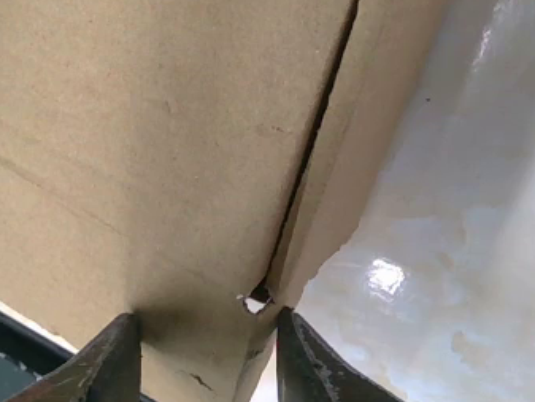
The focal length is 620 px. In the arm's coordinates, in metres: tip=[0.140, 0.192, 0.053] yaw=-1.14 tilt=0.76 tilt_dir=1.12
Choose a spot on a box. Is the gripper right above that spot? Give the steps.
Box: at (107, 78)
Where the gripper would land: (209, 323)
Offset right in the image ≈ -0.015 m
Offset up in the image ≈ 0.056 m
Image right, in the arm's axes = (cos(yaw), sin(yaw)) = (cos(-1.14), sin(-1.14)) = (0.418, -0.909)
Image up, in the arm's axes = (-sin(yaw), cos(yaw)) = (0.909, 0.418)
Move = offset right × image right + offset up × image up = -0.015 × (0.418, -0.909) + 0.056 × (0.909, 0.418) = (0.045, 0.037) m
Target = tip + move = (0.140, 0.192) + (0.045, 0.037) = (0.185, 0.229) m
Distance to move = √(0.045² + 0.037²) = 0.058 m
Lined up (within 0.02 m)? 0.058 ≥ 0.02, so no
